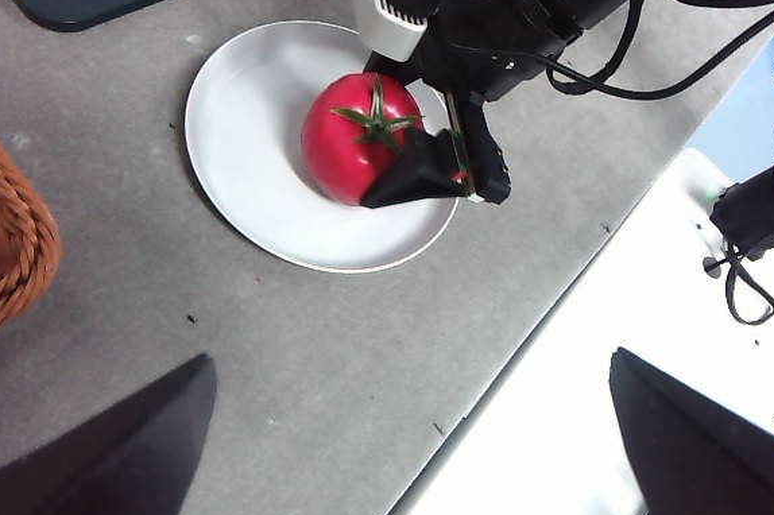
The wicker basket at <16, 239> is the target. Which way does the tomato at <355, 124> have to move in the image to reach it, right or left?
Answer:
left
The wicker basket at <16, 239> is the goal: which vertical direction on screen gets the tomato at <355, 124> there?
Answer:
down
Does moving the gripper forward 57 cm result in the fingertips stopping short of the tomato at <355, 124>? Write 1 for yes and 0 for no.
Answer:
0
